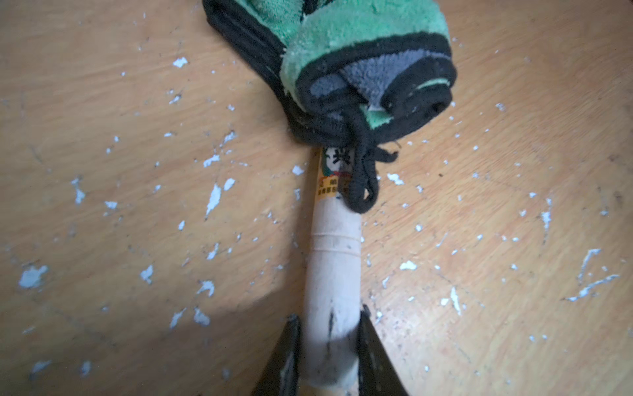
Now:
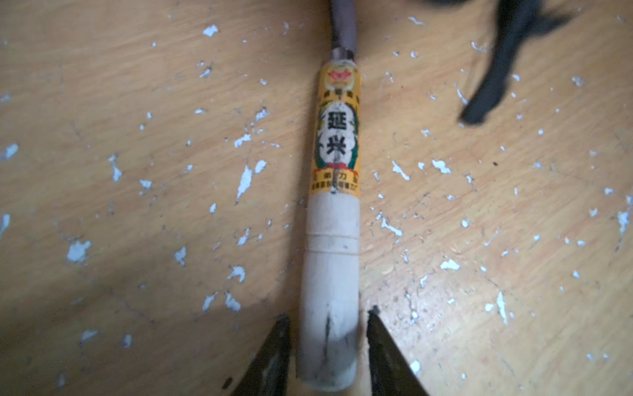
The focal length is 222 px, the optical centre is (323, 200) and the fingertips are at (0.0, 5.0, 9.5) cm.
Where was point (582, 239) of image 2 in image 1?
[516, 236]
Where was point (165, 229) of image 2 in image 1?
[131, 248]
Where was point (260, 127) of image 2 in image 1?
[229, 148]
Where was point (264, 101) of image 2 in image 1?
[232, 125]
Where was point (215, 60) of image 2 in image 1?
[184, 88]
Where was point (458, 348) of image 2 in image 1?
[420, 342]
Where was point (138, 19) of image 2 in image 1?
[108, 51]
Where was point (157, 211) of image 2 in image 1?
[123, 231]
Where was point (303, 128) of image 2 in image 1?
[270, 148]
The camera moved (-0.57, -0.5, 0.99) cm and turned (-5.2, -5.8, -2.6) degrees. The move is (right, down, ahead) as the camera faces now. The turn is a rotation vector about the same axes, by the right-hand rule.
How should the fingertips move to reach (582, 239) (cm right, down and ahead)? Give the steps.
Match in image 1: (516, 236)
Lens distortion: small
With the camera's turn undone = (516, 236) rotated by (5.2, 5.8, 2.6) degrees = (555, 228)
Shift in x = 555 - 582 = -27 px
Pixels from centre = 555 - 323 = 232 px
Depth = (focal length * move right - pixels from centre * move ahead) / shift = (222 * (-0.57) - 232 * 0.99) / (-27) = (-126.54 - 229.68) / (-27) = -356.22 / (-27) = 13.2 cm
Right of the camera ≈ 15.4 cm
Down from the camera ≈ 2.1 cm
Offset = (right, down, depth) - fingertips = (15.4, 2.1, 13.2) - (0.0, 5.0, 9.5) = (15.4, -2.9, 3.7) cm
Between the fingers? no
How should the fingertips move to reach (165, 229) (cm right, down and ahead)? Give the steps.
Match in image 1: (131, 248)
Lens distortion: small, but non-square pixels can throw off triangulation
Depth by eye ≈ 9.9 cm
Right of the camera = (x - centre x) * depth / focal length = (165 - 323) * 9.9 / 222 = -7.0 cm
Down from the camera = (y - centre y) * depth / focal length = (229 - 200) * 9.9 / 222 = 1.3 cm
Offset = (right, down, depth) - fingertips = (-7.0, 1.3, 9.9) - (0.0, 5.0, 9.5) = (-7.0, -3.7, 0.4) cm
Between the fingers? no
